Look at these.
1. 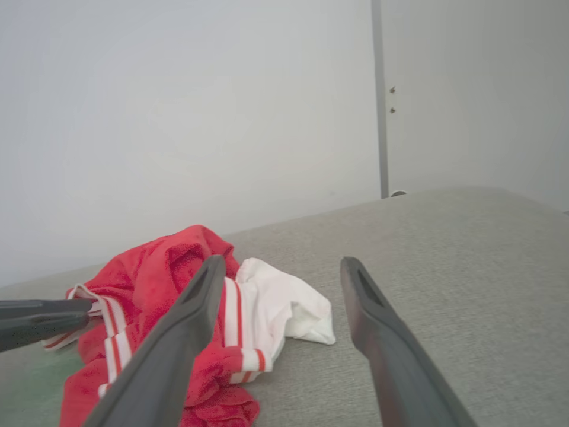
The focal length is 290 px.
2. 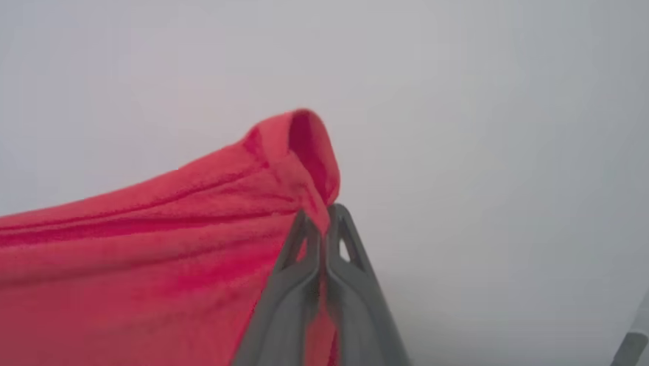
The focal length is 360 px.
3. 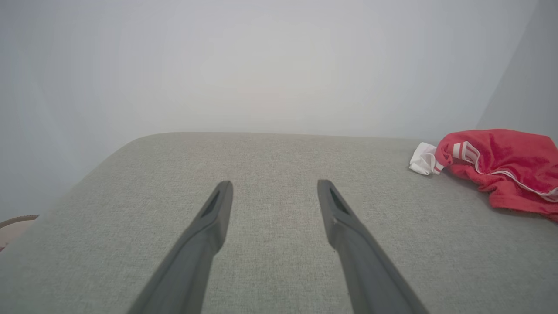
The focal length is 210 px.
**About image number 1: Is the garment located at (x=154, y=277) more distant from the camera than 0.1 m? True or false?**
True.

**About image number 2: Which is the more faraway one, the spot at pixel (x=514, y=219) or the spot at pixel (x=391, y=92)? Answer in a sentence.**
Comparing how far the spot at pixel (x=514, y=219) and the spot at pixel (x=391, y=92) are from the camera, the farther is the spot at pixel (x=514, y=219).

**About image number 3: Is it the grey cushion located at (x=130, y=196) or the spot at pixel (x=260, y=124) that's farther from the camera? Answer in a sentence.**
Of the pair the grey cushion located at (x=130, y=196) and the spot at pixel (x=260, y=124), the one farther out is the spot at pixel (x=260, y=124).

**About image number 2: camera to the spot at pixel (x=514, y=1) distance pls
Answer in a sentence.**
Looking through the camera, the spot at pixel (x=514, y=1) is about 0.283 m away.

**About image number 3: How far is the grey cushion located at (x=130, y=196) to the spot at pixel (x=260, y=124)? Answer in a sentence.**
A string stretched from the grey cushion located at (x=130, y=196) to the spot at pixel (x=260, y=124) would measure 0.431 m.

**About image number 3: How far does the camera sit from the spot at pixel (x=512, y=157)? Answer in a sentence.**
The camera is separated from the spot at pixel (x=512, y=157) by 0.303 m.

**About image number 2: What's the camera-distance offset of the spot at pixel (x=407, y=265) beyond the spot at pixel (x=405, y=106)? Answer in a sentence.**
Taking the spot at pixel (x=405, y=106) as the reference, the spot at pixel (x=407, y=265) is farther away by 0.088 m.

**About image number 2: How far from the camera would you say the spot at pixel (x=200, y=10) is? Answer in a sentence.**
The distance from the camera to the spot at pixel (x=200, y=10) is 0.251 m.

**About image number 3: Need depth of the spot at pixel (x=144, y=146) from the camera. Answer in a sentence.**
In camera coordinates, the spot at pixel (x=144, y=146) has a depth of 0.433 m.

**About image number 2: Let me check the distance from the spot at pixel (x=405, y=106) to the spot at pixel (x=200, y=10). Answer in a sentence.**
Between the spot at pixel (x=405, y=106) and the spot at pixel (x=200, y=10), the distance is 0.165 m.

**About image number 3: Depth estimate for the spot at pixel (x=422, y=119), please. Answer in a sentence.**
Along the camera's viewing axis, the spot at pixel (x=422, y=119) is 0.674 m out.

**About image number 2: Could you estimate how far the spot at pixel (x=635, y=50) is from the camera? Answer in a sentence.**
From the lens, the spot at pixel (x=635, y=50) is about 0.298 m away.

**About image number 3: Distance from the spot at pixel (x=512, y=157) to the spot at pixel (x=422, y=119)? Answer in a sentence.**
The segment joining the spot at pixel (x=422, y=119) and the spot at pixel (x=512, y=157) has a length of 0.402 m.

